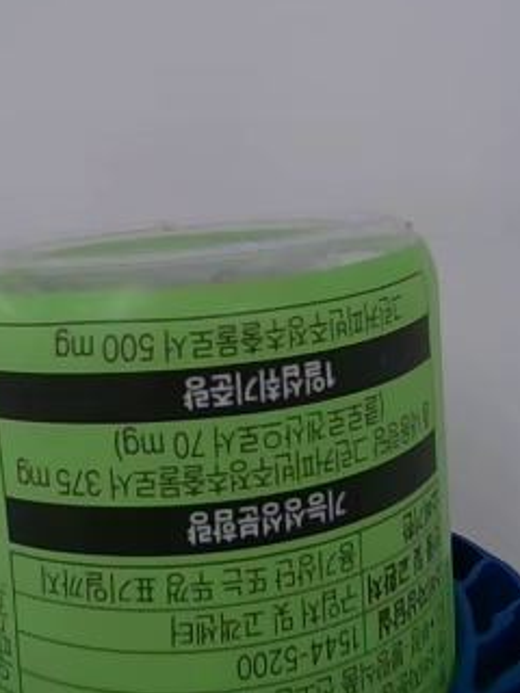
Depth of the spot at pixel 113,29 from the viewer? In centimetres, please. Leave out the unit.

26.1

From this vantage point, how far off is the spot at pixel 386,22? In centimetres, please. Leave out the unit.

24.5

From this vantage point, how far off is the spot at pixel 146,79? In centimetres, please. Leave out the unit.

26.3

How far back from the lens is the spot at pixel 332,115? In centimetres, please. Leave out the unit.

25.5

